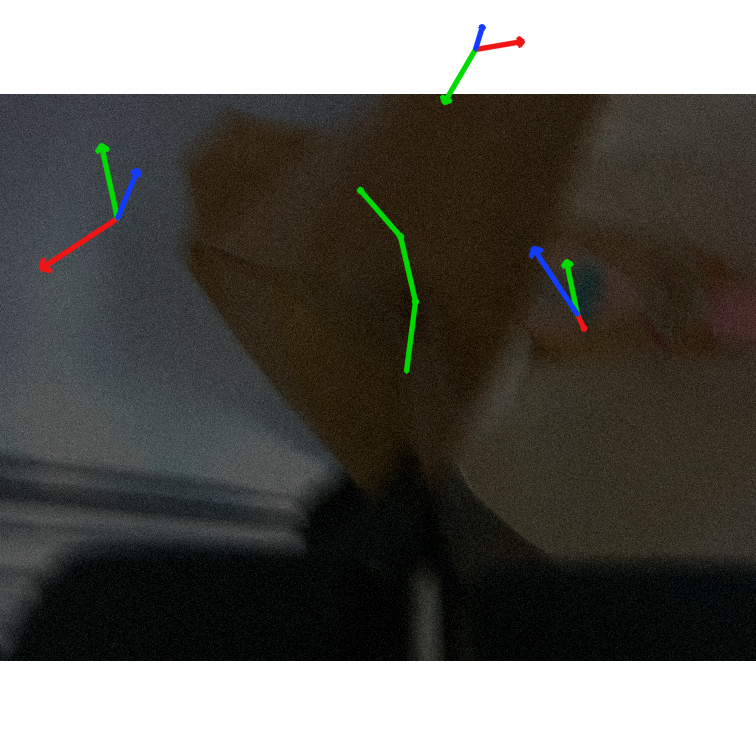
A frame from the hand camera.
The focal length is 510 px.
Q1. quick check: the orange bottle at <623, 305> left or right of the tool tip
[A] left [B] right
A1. [B] right

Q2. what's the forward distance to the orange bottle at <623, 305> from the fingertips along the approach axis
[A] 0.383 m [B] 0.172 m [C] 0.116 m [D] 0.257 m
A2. [B] 0.172 m

